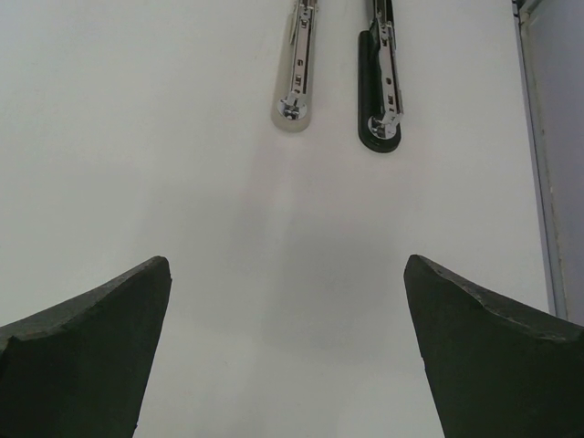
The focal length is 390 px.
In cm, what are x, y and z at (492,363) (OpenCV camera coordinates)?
(4.5, 3.2, 8.7)

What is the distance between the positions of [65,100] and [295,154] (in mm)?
201

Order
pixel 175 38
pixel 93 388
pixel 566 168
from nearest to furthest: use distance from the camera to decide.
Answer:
pixel 93 388, pixel 175 38, pixel 566 168

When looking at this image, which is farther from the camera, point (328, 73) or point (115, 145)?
point (328, 73)

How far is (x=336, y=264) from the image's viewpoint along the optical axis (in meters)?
0.32

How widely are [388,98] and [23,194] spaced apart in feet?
1.03

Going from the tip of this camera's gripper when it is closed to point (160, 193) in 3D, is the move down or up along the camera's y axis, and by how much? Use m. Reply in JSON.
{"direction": "up", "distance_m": 0.037}

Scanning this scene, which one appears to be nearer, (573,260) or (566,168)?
(573,260)

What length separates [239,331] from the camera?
11.01 inches

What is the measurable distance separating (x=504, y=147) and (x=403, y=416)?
0.939ft

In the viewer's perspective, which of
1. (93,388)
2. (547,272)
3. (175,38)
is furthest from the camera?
(175,38)

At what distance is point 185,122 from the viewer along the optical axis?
343 millimetres

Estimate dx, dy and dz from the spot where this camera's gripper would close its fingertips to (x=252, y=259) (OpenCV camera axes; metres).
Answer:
(-0.029, 0.014, 0.154)

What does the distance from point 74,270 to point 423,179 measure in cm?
30.1

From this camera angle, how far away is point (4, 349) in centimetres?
6.6

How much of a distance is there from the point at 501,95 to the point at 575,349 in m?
0.45

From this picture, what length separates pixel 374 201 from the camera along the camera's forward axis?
0.35 m

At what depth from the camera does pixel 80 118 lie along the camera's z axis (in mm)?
326

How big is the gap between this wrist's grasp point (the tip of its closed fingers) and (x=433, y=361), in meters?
0.06

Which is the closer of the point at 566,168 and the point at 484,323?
the point at 484,323

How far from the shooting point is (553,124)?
456 millimetres

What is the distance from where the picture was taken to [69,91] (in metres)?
0.34

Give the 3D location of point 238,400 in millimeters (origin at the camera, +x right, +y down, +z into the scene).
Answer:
(-36, 121, 261)

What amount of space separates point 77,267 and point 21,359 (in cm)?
23.7

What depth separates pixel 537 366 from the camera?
0.07 meters

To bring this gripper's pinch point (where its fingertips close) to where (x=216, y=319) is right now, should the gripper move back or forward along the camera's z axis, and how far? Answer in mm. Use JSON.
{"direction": "forward", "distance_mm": 131}

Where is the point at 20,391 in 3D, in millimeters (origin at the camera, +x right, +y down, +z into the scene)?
(-46, 29, 66)
